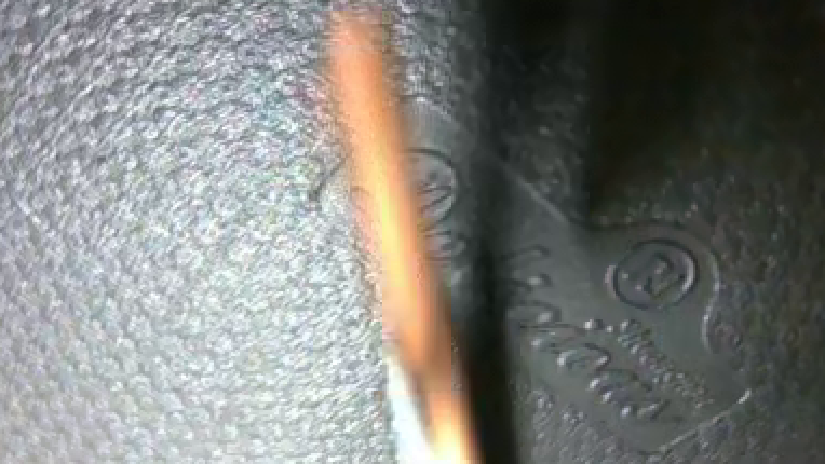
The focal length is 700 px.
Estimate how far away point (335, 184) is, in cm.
10.8
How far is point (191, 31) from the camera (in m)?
0.096
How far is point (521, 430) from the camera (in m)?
0.135
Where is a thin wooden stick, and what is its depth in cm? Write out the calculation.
Position in the image: (400, 339)
Opposite edges: (384, 354), (451, 339)
Size in pixels = √((451 − 384)² + (354 − 339)²) = 69 px
Physical size ≈ 1.3 cm
Depth = focal length × physical size ÷ size in pixels = 700 × 1.3 ÷ 69 = 13.2 cm
